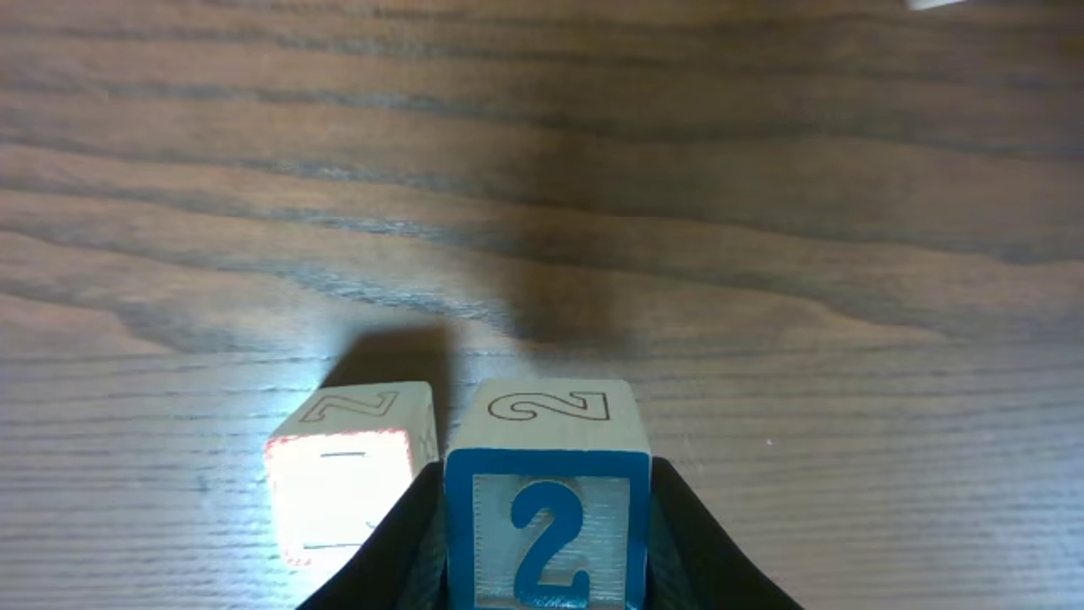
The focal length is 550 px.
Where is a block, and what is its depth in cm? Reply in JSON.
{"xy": [547, 466], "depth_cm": 7.6}
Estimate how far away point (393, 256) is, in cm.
13.6
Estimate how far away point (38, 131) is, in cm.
12.8
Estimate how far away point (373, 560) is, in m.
0.065
